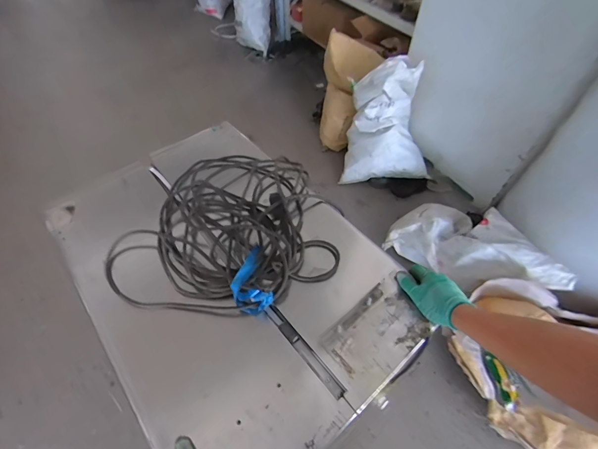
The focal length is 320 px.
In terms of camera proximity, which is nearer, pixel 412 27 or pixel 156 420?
pixel 156 420

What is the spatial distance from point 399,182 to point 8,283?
1.923 metres

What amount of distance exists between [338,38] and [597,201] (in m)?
1.247

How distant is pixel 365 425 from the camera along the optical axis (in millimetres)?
1106

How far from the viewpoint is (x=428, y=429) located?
3.576 ft

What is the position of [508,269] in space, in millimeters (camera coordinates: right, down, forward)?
(773, 167, 1174)

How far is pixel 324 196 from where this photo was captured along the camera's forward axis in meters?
1.706

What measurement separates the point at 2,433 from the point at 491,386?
5.487 feet

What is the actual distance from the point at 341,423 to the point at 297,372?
0.100m

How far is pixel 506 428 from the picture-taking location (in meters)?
1.035

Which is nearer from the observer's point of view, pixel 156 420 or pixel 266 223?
pixel 156 420

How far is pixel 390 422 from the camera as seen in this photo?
110.8 centimetres

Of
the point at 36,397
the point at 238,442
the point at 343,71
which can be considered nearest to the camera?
the point at 238,442

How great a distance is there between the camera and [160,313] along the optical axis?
599 millimetres

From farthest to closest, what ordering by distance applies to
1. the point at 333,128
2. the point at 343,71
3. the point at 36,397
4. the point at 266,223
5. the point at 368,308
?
1. the point at 333,128
2. the point at 343,71
3. the point at 36,397
4. the point at 266,223
5. the point at 368,308

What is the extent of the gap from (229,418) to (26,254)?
1560 millimetres

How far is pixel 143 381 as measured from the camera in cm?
52.2

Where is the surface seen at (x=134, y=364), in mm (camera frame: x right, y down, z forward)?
(-280, 238, 539)

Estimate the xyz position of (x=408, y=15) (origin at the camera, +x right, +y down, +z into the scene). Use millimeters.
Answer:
(572, -1091, 1656)

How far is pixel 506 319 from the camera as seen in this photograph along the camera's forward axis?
45.3cm

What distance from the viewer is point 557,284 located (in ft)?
3.589

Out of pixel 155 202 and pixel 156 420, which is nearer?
pixel 156 420

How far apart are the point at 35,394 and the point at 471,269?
67.28 inches
